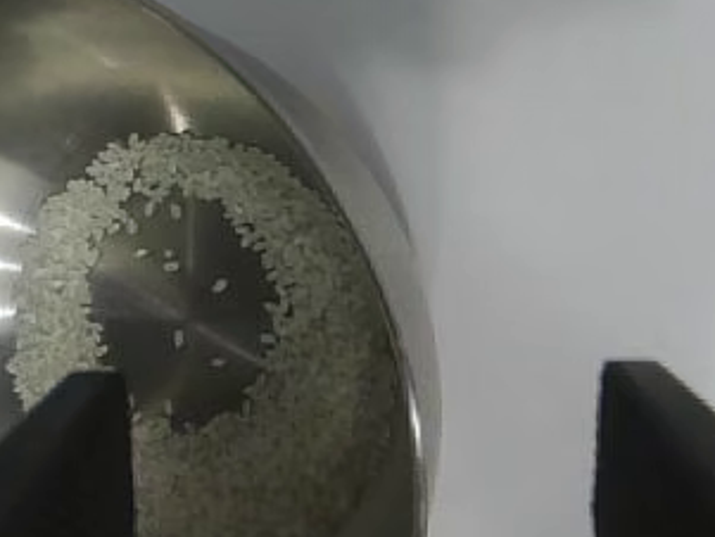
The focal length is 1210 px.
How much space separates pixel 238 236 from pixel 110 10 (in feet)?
0.23

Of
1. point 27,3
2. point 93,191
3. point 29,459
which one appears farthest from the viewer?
point 93,191

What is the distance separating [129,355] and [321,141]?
97 millimetres

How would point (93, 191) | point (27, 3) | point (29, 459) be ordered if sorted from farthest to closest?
point (93, 191) → point (27, 3) → point (29, 459)

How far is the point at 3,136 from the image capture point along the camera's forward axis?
0.30m

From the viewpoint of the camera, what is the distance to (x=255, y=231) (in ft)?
0.99

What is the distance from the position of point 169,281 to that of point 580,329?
103 millimetres

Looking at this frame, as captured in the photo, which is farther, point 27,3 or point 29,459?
point 27,3

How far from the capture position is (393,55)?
0.954 feet

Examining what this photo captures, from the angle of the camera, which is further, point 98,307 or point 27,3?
point 98,307

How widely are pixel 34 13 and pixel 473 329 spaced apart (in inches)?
4.89

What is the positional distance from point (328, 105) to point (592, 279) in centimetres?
7.6

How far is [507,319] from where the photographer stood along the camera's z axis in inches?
11.39

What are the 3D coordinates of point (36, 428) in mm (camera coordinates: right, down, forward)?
(-27, 14, 105)

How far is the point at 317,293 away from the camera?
0.979 feet

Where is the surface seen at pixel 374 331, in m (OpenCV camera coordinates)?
(0.004, 0.015, 0.294)

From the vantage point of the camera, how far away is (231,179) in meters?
0.30

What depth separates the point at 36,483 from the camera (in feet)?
0.31

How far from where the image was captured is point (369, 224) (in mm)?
237

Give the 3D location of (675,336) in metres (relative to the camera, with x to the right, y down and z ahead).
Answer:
(0.071, 0.015, 0.278)

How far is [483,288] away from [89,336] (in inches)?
4.07

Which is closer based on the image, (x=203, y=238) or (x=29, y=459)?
(x=29, y=459)

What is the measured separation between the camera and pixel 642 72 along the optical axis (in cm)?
27.3
